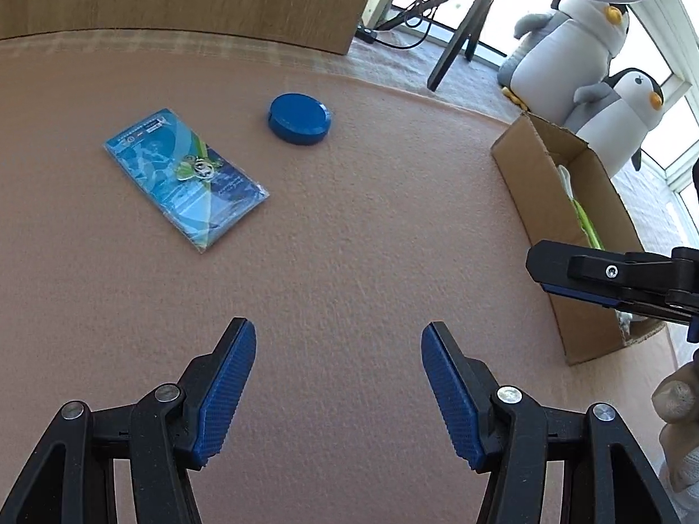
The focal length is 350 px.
<question>Where the blue packet is the reference, is the round blue lid right or left of it in the photo?
a. right
b. left</question>
<answer>a</answer>
<question>Is the round blue lid too broad to fit between fingers with a 3.2cm opening?
a. Yes
b. No</question>
<answer>a</answer>
